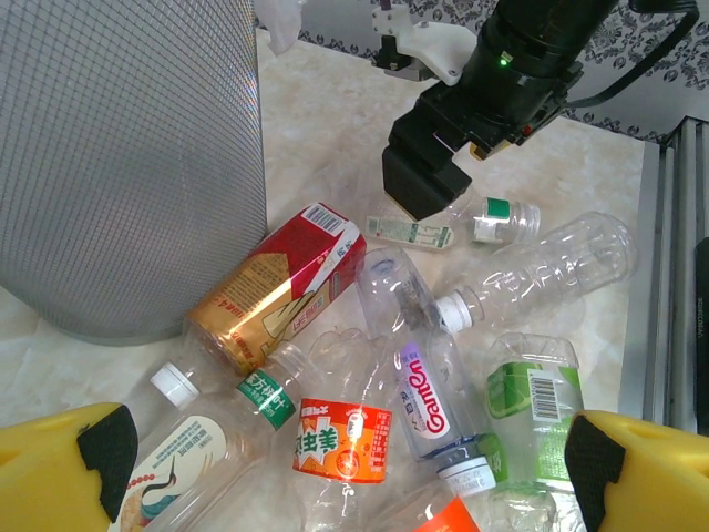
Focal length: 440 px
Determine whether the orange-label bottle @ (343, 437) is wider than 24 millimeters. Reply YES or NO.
YES

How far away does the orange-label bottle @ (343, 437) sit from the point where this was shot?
247 millimeters

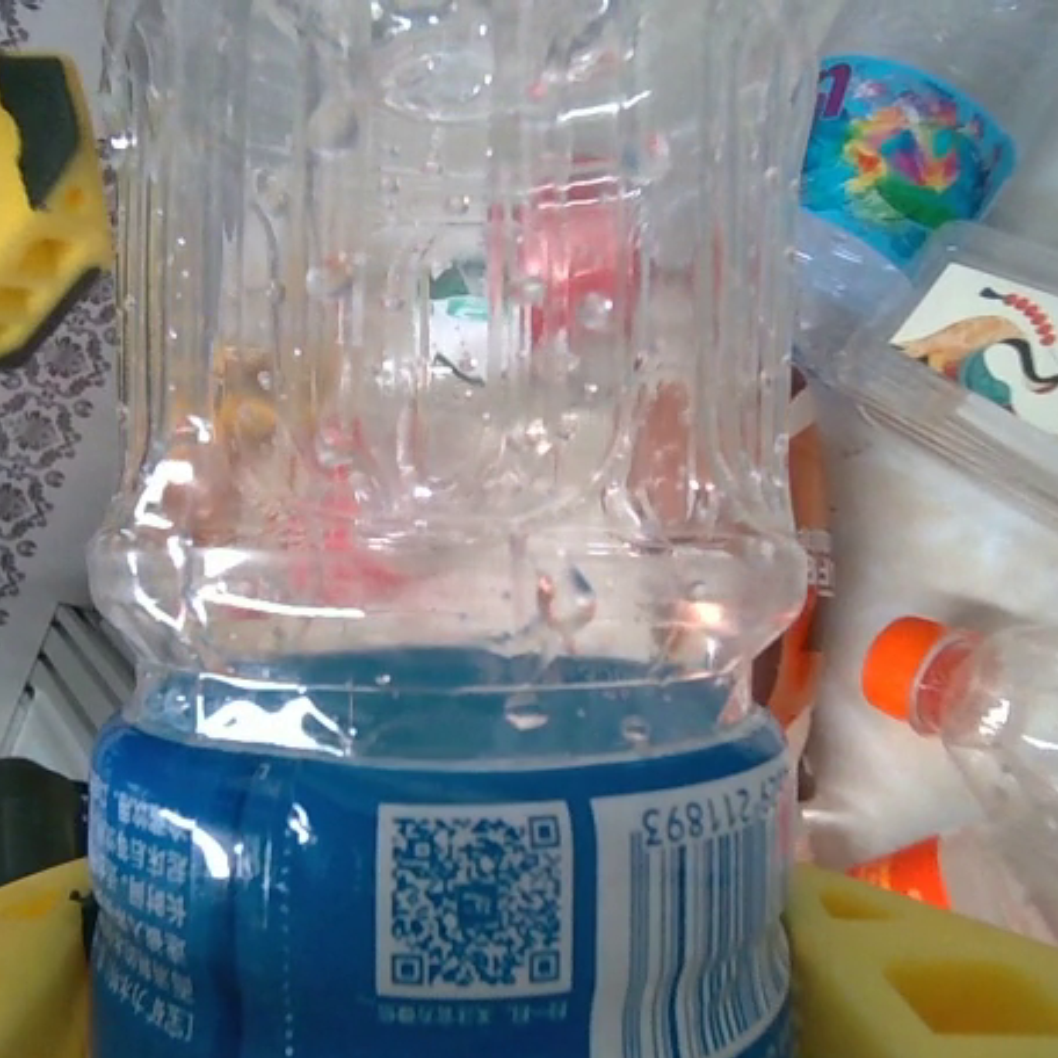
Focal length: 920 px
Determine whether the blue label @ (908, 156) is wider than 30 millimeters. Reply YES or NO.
YES

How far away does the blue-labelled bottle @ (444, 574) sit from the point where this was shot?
72 millimeters

